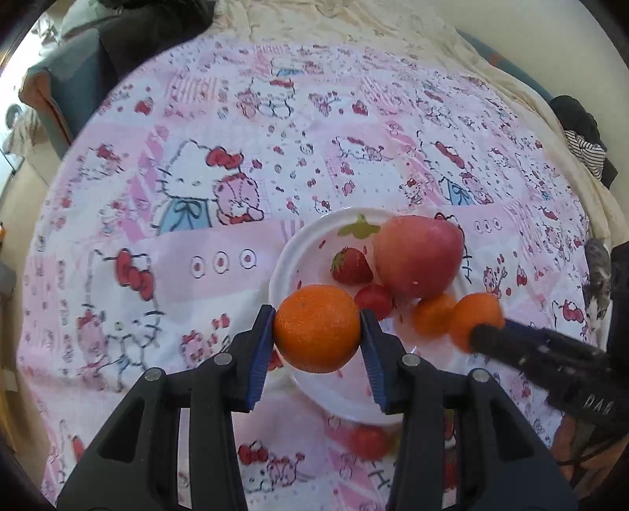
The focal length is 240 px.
Prompt: Need depth of the big red apple from the camera. Use centimeters. Round it.
Response: around 17 centimeters

Prompt: Need depth of the small red fruit from the camera. Use centimeters. Round it.
Response: around 19 centimeters

Prompt: Need depth of the small orange from the camera. Use centimeters. Round it.
Response: around 19 centimeters

Prompt: Need depth of the strawberry from the camera. Use centimeters. Round it.
Response: around 20 centimeters

Prompt: Need depth of the white plate from the camera. Use centimeters. Round it.
Response: around 20 centimeters

Prompt: I'd like to know the distance between the white plate located at (299, 244) and the big red apple located at (419, 256). Use centimeters. Round it.
Response: around 10 centimeters

